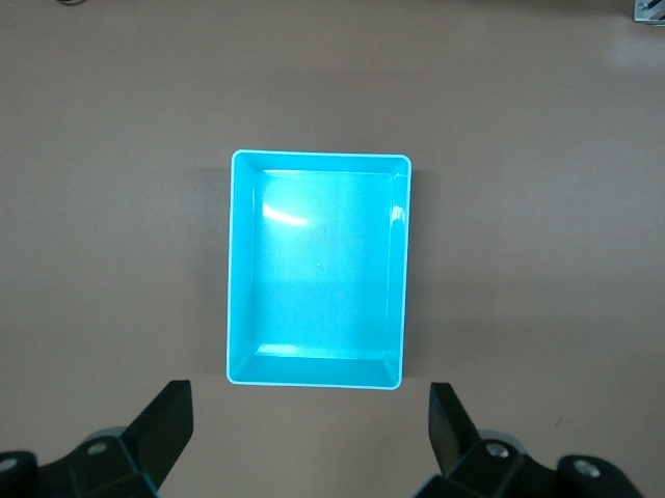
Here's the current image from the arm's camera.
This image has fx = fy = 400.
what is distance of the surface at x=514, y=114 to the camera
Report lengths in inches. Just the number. 25.0
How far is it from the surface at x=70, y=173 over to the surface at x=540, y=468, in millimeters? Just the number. 739
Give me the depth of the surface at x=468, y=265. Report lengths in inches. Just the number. 25.4
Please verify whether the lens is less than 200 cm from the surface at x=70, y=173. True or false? True.
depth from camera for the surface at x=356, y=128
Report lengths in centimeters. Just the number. 63.6
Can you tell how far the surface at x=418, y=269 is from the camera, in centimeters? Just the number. 64.6
